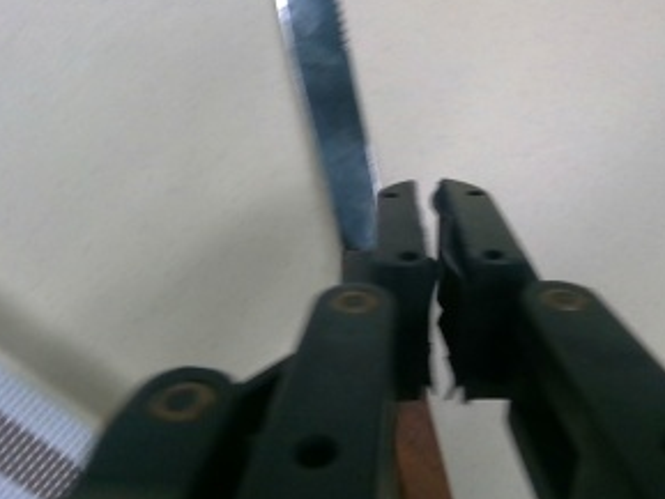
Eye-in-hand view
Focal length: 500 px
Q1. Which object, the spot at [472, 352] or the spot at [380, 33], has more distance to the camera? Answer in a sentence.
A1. It's the spot at [380, 33].

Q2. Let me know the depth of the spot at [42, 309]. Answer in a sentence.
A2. It's 12.9 centimeters away.

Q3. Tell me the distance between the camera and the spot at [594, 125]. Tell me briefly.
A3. Depth: 14.7 centimeters.

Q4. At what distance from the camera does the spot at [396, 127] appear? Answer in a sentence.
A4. That's 13.8 centimeters.

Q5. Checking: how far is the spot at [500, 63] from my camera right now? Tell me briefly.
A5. About 14.2 centimeters.

